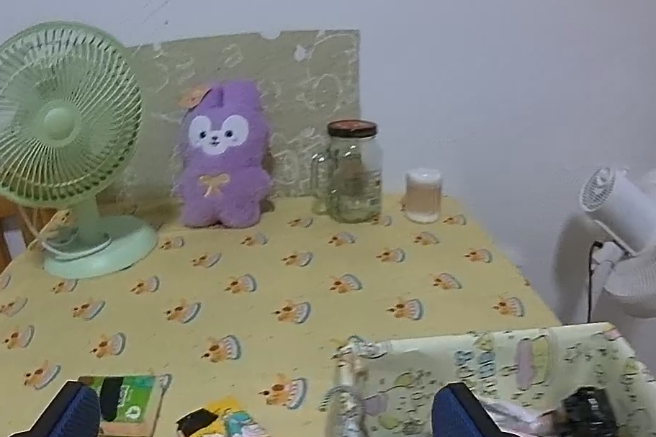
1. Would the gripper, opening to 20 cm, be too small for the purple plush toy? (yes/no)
No.
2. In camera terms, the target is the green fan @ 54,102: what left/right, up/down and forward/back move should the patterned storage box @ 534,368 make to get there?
Left by 40.0 cm, then up by 24.1 cm, then forward by 16.7 cm.
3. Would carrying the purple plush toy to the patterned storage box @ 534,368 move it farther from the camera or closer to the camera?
Closer.
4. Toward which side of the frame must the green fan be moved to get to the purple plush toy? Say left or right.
Right.
